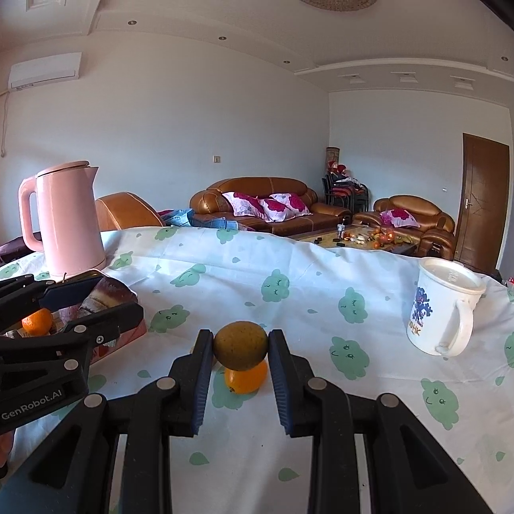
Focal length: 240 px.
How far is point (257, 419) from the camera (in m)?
0.17
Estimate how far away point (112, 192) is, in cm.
219.8
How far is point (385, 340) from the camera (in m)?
0.25
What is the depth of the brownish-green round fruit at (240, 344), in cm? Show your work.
Actual size ≈ 2.4 cm
Opposite edges: (240, 321), (240, 371)
Apparent size = 371 - 321 = 50 px
Distance = focal length · actual size / apparent size = 240 · 2.4 / 50 = 11.5 cm
